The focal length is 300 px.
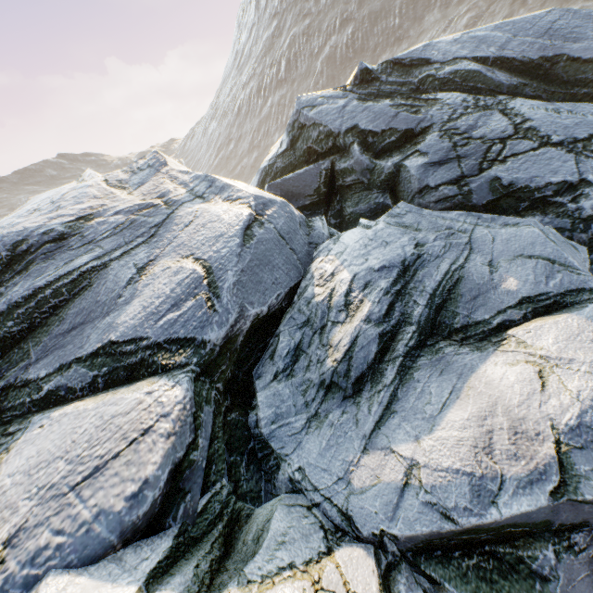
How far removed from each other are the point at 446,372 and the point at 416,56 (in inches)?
489

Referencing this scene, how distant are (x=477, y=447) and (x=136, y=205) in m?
9.73

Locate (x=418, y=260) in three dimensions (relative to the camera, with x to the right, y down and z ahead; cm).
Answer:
(244, -71, 594)

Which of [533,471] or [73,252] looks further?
[73,252]

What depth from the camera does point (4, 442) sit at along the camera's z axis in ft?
16.4

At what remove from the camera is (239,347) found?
5.68 m

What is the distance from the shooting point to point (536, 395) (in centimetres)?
370

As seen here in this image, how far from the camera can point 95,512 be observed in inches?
128

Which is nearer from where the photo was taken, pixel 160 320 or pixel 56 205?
pixel 160 320

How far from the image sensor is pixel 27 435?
4820mm

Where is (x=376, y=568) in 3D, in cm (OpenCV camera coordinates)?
(94, 318, 346)

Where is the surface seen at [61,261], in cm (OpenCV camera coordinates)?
(-592, -88, 747)

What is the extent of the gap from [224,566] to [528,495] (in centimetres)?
352

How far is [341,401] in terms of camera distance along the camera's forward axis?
505cm

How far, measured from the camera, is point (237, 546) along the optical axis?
3.92 meters

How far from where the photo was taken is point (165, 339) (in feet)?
17.2

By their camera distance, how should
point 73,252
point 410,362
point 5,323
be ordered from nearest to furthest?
point 410,362
point 5,323
point 73,252

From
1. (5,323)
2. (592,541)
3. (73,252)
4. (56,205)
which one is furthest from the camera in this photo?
(56,205)

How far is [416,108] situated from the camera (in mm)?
10039

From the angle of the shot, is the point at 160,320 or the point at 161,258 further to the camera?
the point at 161,258

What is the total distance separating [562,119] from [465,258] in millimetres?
6294

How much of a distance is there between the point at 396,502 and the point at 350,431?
1124mm

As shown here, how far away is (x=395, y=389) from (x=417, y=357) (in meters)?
0.69
